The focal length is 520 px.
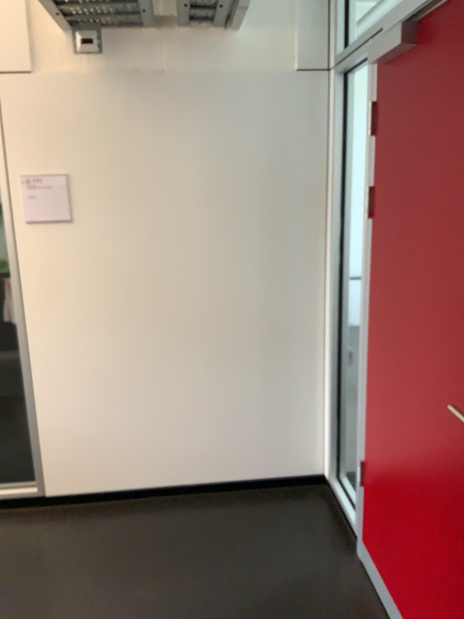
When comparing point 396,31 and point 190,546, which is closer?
point 396,31

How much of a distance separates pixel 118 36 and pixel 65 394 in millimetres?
1720

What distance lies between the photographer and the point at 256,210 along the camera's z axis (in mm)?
2561

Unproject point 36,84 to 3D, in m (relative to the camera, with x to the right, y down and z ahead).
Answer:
(-0.87, -0.98, 2.34)

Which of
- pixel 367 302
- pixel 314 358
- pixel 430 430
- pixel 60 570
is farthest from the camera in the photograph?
pixel 314 358

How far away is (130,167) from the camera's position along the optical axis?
2455 millimetres

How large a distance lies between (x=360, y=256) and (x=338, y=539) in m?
1.36

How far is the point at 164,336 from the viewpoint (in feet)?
8.68

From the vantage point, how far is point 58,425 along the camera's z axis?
8.82 feet

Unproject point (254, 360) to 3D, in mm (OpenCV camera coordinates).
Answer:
(119, 300, 2725)

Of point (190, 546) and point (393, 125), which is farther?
point (190, 546)

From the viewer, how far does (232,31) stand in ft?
7.81

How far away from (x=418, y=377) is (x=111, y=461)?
1773 mm

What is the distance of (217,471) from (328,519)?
634 mm

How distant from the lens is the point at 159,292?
2.60m

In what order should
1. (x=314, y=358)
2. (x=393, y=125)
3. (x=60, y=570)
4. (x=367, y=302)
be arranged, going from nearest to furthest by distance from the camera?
(x=393, y=125) < (x=367, y=302) < (x=60, y=570) < (x=314, y=358)

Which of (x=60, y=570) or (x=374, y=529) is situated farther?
(x=60, y=570)

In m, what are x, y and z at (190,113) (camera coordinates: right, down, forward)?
(-0.19, -0.88, 2.43)

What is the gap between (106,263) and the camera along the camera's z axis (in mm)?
2535

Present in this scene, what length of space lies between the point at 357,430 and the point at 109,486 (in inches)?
54.7

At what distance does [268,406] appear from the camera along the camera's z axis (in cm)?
279

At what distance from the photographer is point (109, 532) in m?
2.54

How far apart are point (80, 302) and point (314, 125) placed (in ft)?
4.67
